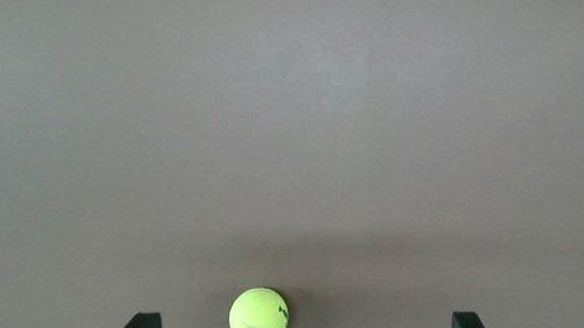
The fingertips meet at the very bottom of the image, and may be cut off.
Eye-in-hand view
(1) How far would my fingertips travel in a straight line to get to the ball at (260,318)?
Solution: about 39.1 centimeters
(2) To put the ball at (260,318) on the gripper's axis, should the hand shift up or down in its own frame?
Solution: down
